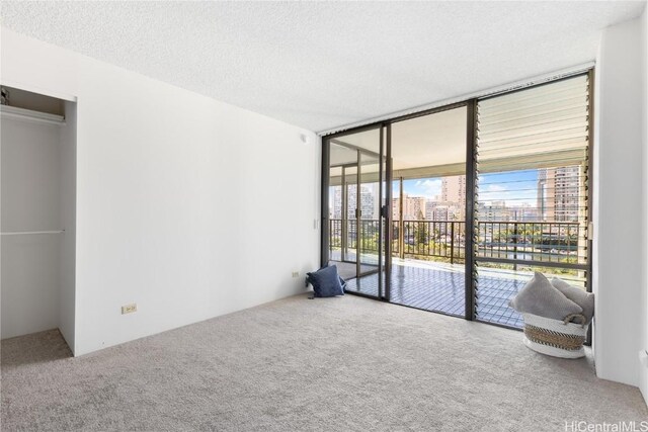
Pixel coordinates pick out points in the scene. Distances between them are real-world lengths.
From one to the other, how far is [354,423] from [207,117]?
9.51ft

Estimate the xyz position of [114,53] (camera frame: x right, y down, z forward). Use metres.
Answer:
(-1.59, -1.24, 2.26)

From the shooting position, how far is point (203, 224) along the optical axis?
3.03 metres

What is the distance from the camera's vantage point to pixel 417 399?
1.75 metres

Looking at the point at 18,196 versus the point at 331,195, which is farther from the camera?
the point at 331,195

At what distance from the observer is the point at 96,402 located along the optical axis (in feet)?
5.61

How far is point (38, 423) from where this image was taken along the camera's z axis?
5.01 feet

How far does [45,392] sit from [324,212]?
328cm

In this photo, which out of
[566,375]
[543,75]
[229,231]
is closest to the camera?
[566,375]

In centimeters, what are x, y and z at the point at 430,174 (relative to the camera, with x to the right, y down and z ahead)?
(240, -93, 670)

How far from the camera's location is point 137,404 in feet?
5.56

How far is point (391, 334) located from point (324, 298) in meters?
1.27

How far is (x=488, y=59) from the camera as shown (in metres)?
2.31

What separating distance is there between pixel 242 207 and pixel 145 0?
203 centimetres

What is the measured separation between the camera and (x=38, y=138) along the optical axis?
266 cm

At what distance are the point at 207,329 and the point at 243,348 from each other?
1.97 feet

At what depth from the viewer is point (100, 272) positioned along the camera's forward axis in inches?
93.5

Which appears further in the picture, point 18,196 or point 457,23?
point 18,196

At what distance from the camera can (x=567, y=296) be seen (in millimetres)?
2336

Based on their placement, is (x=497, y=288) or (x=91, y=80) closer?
(x=91, y=80)

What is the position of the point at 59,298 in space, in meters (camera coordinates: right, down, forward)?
(-2.48, 0.78, 2.78)

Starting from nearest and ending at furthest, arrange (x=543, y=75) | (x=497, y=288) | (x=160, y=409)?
(x=160, y=409), (x=543, y=75), (x=497, y=288)

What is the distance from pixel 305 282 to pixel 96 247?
97.3 inches
